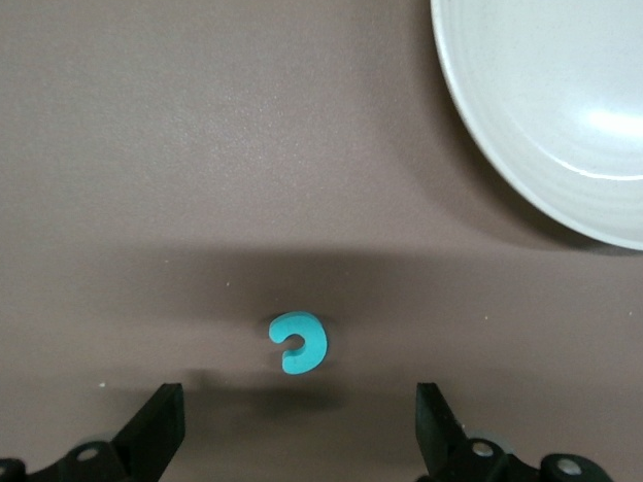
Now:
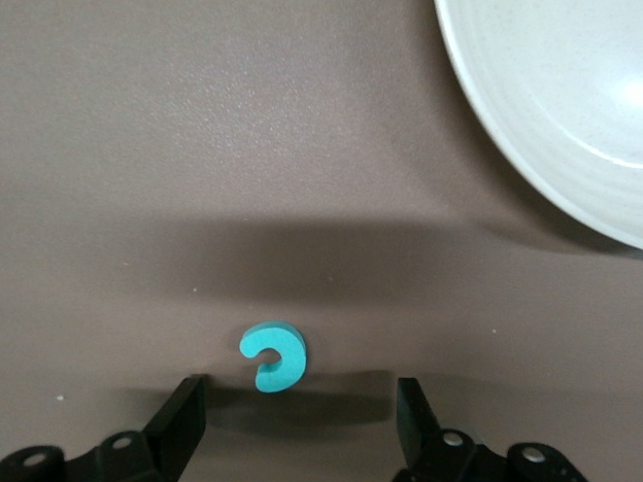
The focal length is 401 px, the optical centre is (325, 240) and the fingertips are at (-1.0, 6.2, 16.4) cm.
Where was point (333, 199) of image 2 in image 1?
[349, 204]
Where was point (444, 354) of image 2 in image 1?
[450, 347]
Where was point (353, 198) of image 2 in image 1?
[366, 203]
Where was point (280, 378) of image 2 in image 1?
[304, 361]
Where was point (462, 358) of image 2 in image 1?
[465, 351]
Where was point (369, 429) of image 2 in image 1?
[384, 416]
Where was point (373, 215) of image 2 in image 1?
[383, 218]
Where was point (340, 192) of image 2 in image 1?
[355, 198]
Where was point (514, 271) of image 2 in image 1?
[502, 266]
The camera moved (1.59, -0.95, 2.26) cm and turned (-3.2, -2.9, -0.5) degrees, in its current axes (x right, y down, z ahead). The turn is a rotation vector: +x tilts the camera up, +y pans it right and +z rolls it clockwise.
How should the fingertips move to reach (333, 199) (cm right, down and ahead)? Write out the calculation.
Same point in image 1: (349, 204)
Lens distortion: small
Corrected for the turn = (349, 204) rotated by (3.2, 2.9, 0.5) degrees = (370, 181)
Parallax in x = 370 − 333 = 37 px
Pixels from centre = 370 − 325 = 45 px
Depth = (focal length × move right − pixels from centre × move ahead) ÷ parallax = (401 × 1.59 − 45 × 2.26) ÷ 37 = (637.59 − 101.7) ÷ 37 = 535.89 ÷ 37 = 14.5 cm
Right of the camera = (x − centre x) × depth ÷ focal length = (333 − 325) × 14.5 ÷ 401 = 0.3 cm
Down from the camera = (y − centre y) × depth ÷ focal length = (199 − 240) × 14.5 ÷ 401 = -1.5 cm
From the fingertips = (right, down, depth) − fingertips = (0.3, -1.5, 14.5) − (-1.0, 6.2, 16.4) = (1.3, -7.7, -1.9) cm
Between the fingers? no
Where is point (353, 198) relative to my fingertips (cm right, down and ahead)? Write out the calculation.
Same point in image 1: (366, 203)
Lens distortion: small
Corrected for the turn = (366, 203) rotated by (3.2, 2.9, 0.5) degrees = (387, 180)
Parallax in x = 387 − 353 = 34 px
Pixels from centre = 387 − 325 = 62 px
Depth = (focal length × move right − pixels from centre × move ahead) ÷ parallax = (401 × 1.59 − 62 × 2.26) ÷ 34 = (637.59 − 140.12) ÷ 34 = 497.47 ÷ 34 = 14.6 cm
Right of the camera = (x − centre x) × depth ÷ focal length = (353 − 325) × 14.6 ÷ 401 = 1.0 cm
Down from the camera = (y − centre y) × depth ÷ focal length = (198 − 240) × 14.6 ÷ 401 = -1.5 cm
From the fingertips = (right, down, depth) − fingertips = (1.0, -1.5, 14.6) − (-1.0, 6.2, 16.4) = (2.0, -7.7, -1.8) cm
Between the fingers? no
